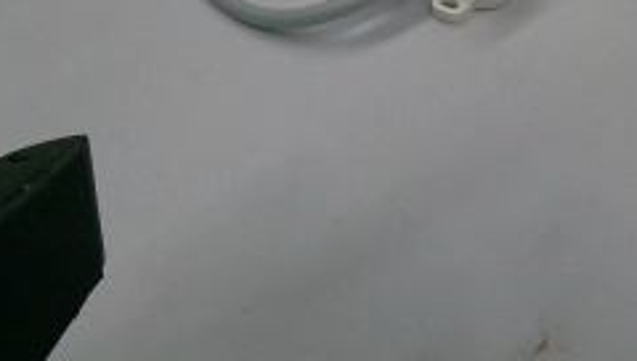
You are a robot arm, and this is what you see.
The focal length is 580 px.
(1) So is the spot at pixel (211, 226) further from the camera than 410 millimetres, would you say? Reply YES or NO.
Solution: NO
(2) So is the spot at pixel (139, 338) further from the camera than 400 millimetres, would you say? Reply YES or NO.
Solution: NO
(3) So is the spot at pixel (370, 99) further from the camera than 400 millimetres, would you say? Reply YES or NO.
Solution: NO
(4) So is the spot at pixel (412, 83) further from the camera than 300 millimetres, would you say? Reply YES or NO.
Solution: NO
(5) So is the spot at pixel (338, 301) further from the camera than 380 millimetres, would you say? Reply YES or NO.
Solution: NO
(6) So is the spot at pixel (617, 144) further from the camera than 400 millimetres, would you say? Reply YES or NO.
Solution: NO
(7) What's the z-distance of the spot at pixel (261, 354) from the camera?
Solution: Around 155 millimetres
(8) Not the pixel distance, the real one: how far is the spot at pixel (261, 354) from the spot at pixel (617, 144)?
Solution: Around 118 millimetres
